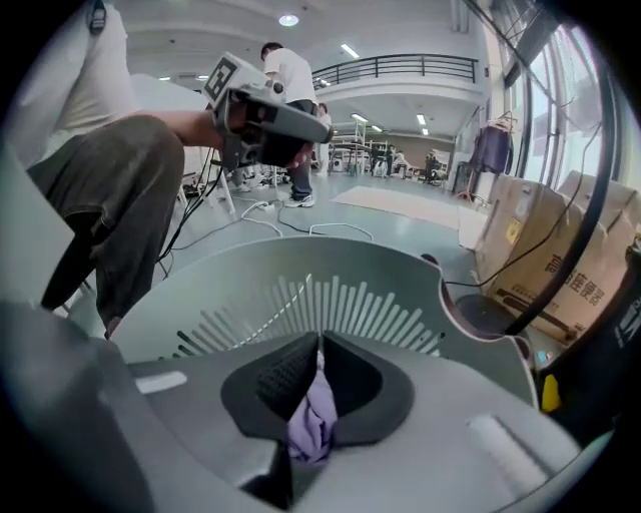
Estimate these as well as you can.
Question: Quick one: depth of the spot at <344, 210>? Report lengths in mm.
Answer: Roughly 1199 millimetres

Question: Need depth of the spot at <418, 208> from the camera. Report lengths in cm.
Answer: Roughly 129.6 centimetres

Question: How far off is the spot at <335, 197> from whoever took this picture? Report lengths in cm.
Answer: Roughly 154.9 centimetres

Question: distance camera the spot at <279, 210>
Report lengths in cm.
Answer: Roughly 126.2 centimetres

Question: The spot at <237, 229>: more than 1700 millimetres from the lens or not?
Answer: No

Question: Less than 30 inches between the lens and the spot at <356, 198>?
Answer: No

